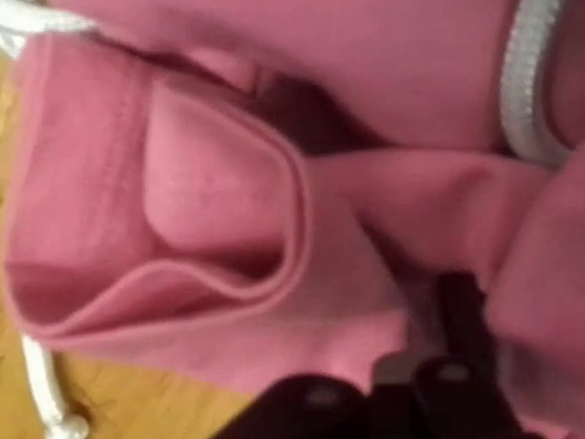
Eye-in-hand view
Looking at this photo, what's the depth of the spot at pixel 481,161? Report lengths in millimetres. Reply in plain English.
The camera sees the spot at pixel 481,161 at a depth of 137 mm.
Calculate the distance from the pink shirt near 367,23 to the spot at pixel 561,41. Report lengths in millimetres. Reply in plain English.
The real-world distance between the pink shirt near 367,23 and the spot at pixel 561,41 is approximately 28 mm.
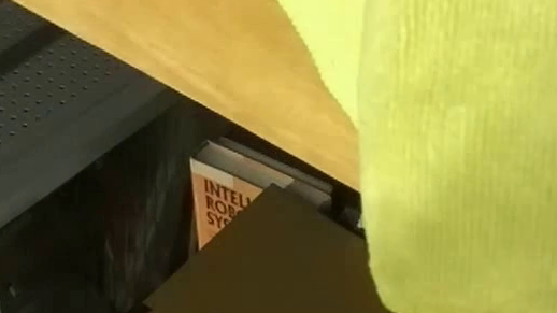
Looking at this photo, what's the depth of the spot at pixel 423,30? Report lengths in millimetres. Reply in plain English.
The camera sees the spot at pixel 423,30 at a depth of 165 mm.
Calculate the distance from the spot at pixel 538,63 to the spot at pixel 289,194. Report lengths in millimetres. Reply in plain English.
The real-world distance between the spot at pixel 538,63 and the spot at pixel 289,194 is approximately 770 mm.
